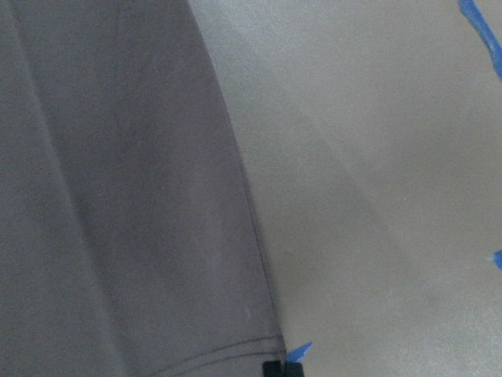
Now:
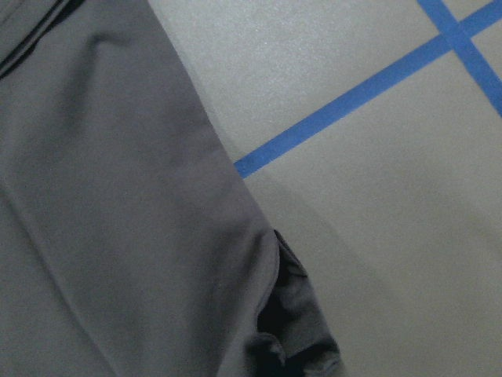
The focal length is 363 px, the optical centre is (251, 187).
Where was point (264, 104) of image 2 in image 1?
out of view
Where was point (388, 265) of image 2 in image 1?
out of view
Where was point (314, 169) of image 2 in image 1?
out of view
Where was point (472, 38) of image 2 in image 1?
out of view
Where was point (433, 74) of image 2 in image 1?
out of view
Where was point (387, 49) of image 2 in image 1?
out of view
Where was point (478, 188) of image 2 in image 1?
out of view
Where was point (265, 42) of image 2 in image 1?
out of view
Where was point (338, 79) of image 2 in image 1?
out of view
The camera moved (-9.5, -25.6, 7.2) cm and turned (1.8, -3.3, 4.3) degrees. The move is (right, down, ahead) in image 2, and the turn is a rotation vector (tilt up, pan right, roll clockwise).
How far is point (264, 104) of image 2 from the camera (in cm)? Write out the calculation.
Same point in image 1: out of view, so can't triangulate
Estimated depth ≈ 19.6 cm
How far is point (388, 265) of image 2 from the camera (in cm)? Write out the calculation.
Same point in image 1: out of view, so can't triangulate
Estimated depth ≈ 18.0 cm
